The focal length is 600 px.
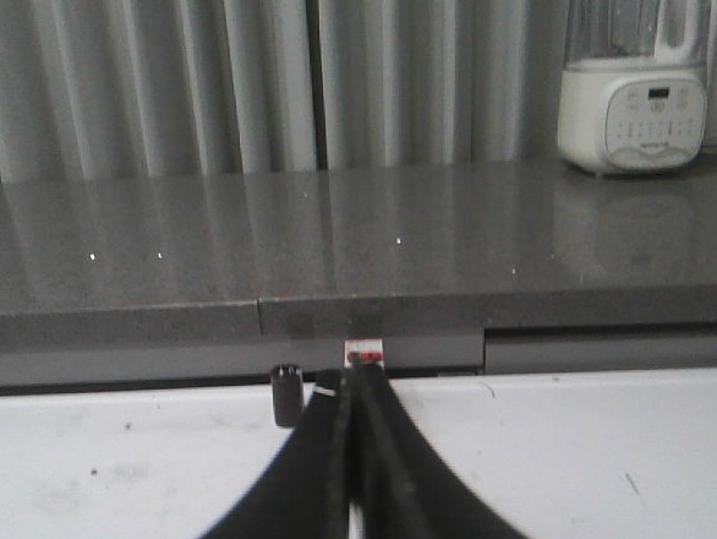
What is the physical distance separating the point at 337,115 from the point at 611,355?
718 millimetres

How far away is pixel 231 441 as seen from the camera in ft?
1.800

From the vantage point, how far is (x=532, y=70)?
113.0cm

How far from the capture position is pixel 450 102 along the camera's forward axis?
1137mm

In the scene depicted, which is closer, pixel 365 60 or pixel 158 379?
pixel 158 379

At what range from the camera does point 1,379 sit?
2.090ft

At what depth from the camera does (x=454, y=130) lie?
45.63 inches

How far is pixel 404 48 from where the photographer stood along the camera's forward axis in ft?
3.655

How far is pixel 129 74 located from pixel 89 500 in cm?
89.9

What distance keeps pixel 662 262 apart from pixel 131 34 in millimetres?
961

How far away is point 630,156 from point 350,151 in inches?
20.02

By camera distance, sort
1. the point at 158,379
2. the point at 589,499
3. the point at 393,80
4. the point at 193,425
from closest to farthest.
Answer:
the point at 589,499 < the point at 193,425 < the point at 158,379 < the point at 393,80

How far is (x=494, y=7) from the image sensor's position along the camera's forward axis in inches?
43.67

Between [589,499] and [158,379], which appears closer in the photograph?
[589,499]

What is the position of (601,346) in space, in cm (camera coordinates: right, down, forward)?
(24.7, 7.7, 62.8)

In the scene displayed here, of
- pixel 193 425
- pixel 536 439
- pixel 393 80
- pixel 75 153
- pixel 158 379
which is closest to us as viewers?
pixel 536 439

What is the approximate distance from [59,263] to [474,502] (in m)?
0.758

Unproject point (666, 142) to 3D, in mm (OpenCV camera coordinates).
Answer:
(467, -193, 930)

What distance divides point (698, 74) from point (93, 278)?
35.04 inches

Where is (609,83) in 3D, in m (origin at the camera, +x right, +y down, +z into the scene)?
(0.380, -0.281, 0.920)

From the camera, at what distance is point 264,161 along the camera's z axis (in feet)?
3.934

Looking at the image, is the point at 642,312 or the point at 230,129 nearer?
the point at 642,312

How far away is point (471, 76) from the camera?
115.7cm
